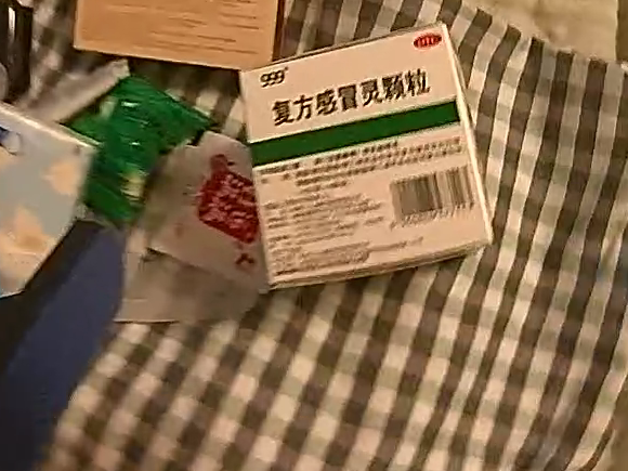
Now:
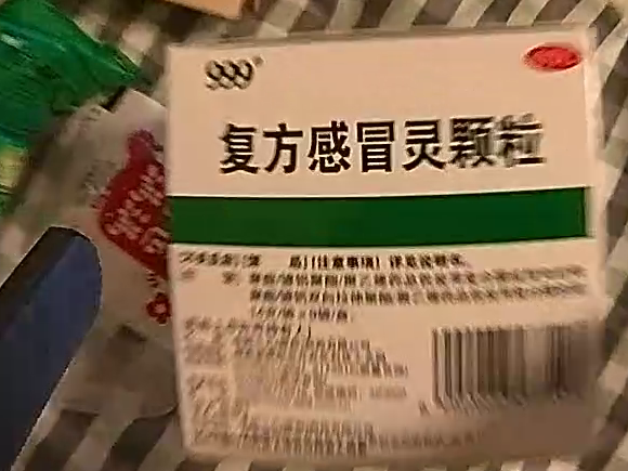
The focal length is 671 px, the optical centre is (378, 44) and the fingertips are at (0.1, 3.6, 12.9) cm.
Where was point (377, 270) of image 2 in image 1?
[357, 157]
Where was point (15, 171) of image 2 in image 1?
[139, 187]
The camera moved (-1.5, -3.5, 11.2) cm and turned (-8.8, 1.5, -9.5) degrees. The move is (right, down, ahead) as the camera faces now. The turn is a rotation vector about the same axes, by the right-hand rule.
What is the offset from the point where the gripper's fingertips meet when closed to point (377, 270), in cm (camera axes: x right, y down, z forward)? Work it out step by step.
Match in image 1: (357, 157)
Lens distortion: small
Without the rotation = (357, 157) rotated by (8.8, -1.5, 9.5) degrees = (330, 47)
Shift in y = 47 - 270 = -223 px
Pixels from centre = 47 - 44 = 3 px
Depth = (focal length · move down - pixels from centre · move ahead) / shift = (671 · (-3.5) - 3 · 11.2) / (-223) = (-2348.5 - 33.6) / (-223) = -2382.1 / (-223) = 10.7 cm
Right of the camera ≈ 0.0 cm
Down from the camera ≈ 3.8 cm
Offset = (right, down, depth) - fingertips = (0.0, 3.8, 10.7) - (0.1, 3.6, 12.9) = (-0.1, 0.2, -2.2) cm
If I closed now, would that point be between the fingertips? yes
